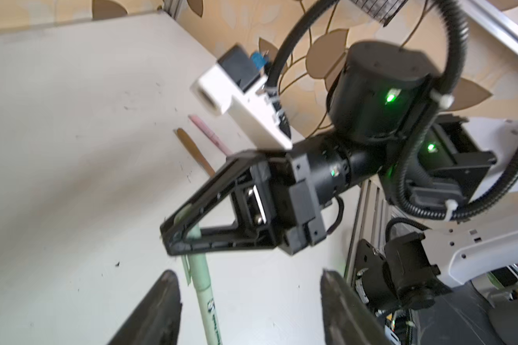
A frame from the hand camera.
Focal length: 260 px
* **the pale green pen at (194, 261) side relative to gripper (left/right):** left
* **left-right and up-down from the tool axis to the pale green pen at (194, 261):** left: 0.043m and down: 0.076m
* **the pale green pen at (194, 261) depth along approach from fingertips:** 0.071m
